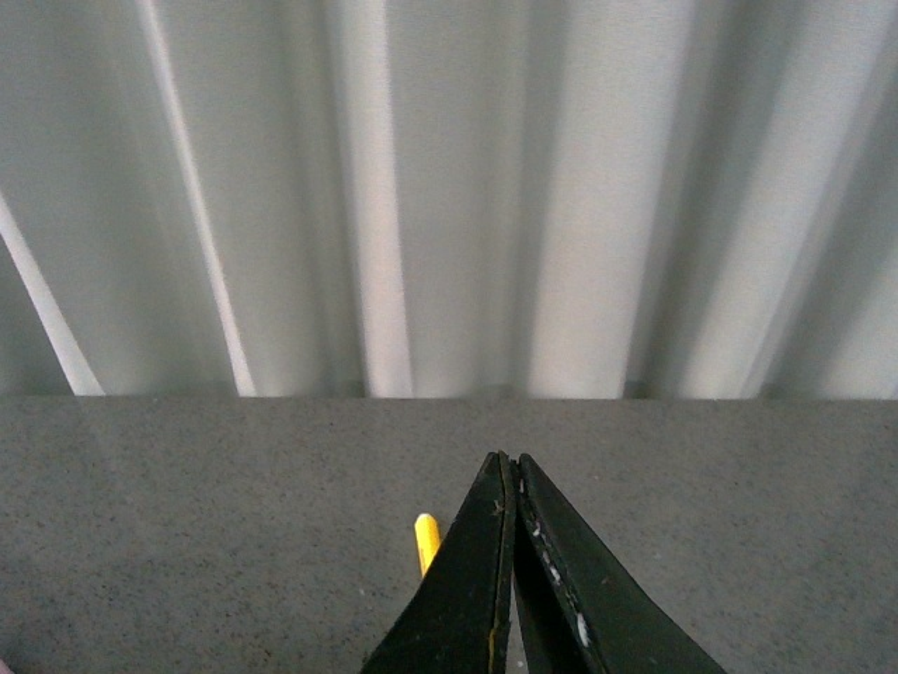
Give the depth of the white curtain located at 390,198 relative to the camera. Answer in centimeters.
43.4 cm.
